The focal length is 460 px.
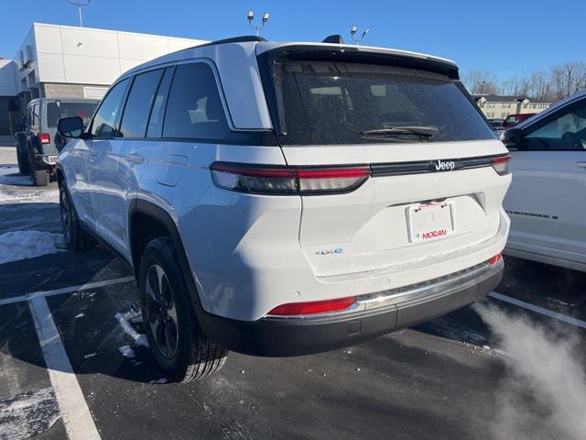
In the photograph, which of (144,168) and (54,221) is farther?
(54,221)

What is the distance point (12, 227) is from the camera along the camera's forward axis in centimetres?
686

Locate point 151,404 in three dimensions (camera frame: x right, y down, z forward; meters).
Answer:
(-0.82, 1.07, 2.66)

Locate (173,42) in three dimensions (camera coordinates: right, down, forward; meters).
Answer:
(-7.75, -11.49, 29.91)

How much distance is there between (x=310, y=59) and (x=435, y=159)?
804 millimetres

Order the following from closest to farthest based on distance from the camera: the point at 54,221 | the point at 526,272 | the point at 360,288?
the point at 360,288 → the point at 526,272 → the point at 54,221

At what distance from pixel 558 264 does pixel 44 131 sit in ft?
36.5

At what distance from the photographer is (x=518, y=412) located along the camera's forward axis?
2578 millimetres

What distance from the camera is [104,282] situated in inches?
181

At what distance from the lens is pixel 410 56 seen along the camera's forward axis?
2590 mm

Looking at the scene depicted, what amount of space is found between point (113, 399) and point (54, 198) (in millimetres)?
8265

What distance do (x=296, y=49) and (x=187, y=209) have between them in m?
0.94

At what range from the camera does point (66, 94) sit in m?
27.3

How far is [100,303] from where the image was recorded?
4062 millimetres

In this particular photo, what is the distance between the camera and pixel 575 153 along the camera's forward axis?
155 inches

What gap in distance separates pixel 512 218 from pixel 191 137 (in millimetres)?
3317

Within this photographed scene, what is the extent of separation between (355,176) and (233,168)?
1.81ft

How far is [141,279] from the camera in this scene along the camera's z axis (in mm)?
3012

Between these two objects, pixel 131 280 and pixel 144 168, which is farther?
pixel 131 280

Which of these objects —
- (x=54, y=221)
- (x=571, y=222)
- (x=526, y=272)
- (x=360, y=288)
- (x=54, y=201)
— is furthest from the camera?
(x=54, y=201)

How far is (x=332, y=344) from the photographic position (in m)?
2.18

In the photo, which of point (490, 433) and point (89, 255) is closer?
point (490, 433)

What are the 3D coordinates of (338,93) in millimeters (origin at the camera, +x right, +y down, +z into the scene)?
(224, -627, 2281)
